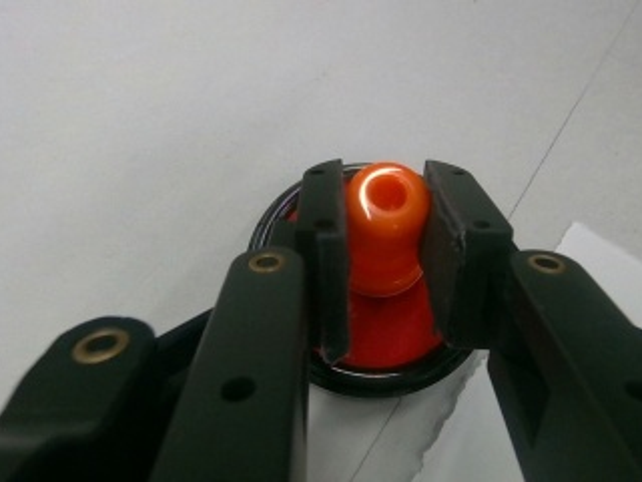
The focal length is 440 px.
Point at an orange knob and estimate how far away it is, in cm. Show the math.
Pixel: (386, 189)
Edges: (388, 163), (388, 296)
Span in pixels = 296 − 163 = 133 px
True span ≈ 3.2 cm
Distance = focal length × true span ÷ span in pixels = 440 × 3.2 ÷ 133 = 10.6 cm
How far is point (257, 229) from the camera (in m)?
0.115
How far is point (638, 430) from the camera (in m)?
0.046
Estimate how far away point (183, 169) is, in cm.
14.6
